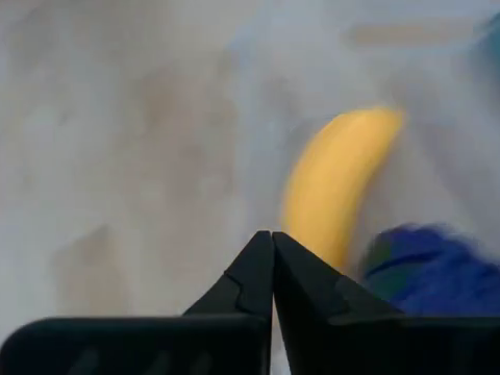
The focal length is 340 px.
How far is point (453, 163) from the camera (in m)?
0.177
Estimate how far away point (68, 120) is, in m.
0.246
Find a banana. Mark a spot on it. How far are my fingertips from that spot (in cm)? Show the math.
Where the fingertips would meet: at (273, 249), depth ≈ 11.0 cm
Banana: at (339, 177), depth ≈ 15.3 cm
Forward = object depth - fingertip depth = 15.3 - 11.0 = 4.3 cm
Right of the fingertips ≈ 3.4 cm
Down from the fingertips ≈ -2.5 cm
Straight-line distance = sqrt(forward^2 + right^2 + down^2) = sqrt(4.3^2 + 3.4^2 + (-2.5)^2) = 6.0 cm
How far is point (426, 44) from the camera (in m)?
0.200
